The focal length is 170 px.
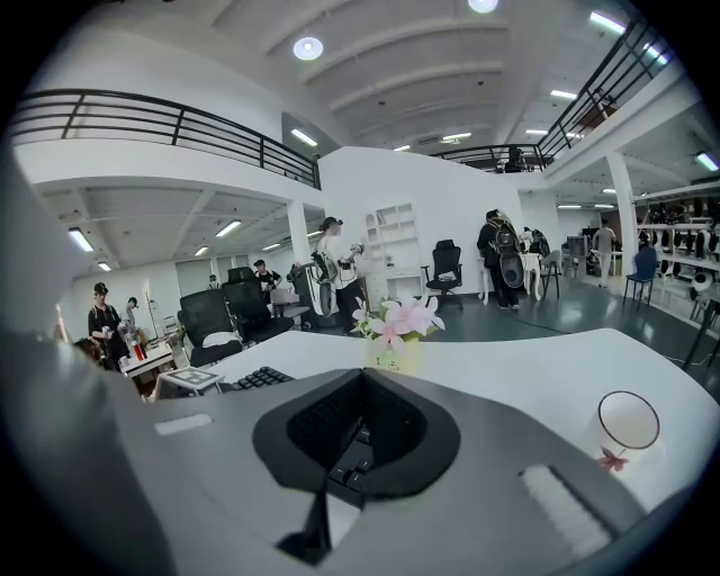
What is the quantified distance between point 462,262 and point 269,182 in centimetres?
348.6

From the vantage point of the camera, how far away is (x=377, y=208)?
301.7 cm

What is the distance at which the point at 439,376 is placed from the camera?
30.0 centimetres

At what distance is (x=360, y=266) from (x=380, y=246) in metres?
0.553

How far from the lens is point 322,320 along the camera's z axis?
2475mm

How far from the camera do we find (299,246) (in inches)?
115.22

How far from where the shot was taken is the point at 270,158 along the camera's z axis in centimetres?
247.1

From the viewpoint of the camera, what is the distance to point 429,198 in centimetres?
266.1

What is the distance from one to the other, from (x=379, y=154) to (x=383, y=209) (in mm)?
1153

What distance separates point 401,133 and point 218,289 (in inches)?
279.56

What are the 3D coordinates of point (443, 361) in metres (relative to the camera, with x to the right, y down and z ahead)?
(0.180, 0.171, 0.342)

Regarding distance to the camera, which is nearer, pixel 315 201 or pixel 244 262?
pixel 315 201

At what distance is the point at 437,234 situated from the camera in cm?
273.5

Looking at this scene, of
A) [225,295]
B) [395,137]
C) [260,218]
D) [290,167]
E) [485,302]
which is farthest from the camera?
[395,137]

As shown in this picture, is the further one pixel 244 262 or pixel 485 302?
pixel 244 262

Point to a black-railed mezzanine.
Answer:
[145,117]

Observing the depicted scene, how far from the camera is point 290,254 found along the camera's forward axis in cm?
603.3

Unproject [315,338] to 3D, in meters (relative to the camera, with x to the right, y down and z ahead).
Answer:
(-0.173, 0.190, 0.586)
